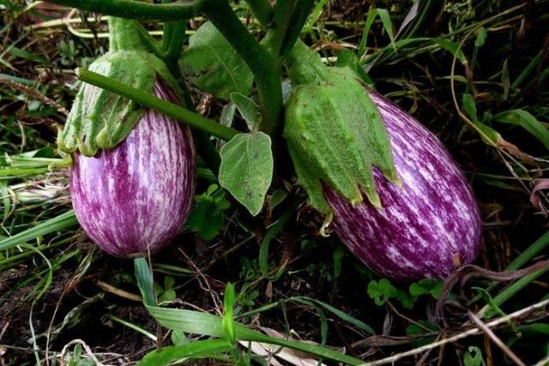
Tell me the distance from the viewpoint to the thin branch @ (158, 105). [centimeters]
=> approximately 62.8 centimeters
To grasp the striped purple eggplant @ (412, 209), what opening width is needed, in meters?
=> approximately 0.089 meters
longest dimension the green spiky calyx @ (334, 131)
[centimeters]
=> approximately 10.5 centimeters
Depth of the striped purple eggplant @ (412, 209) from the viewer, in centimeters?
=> approximately 63.2 centimeters
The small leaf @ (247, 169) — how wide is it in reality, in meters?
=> approximately 0.032 meters
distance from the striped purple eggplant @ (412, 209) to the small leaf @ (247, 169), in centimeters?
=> approximately 10.5 centimeters
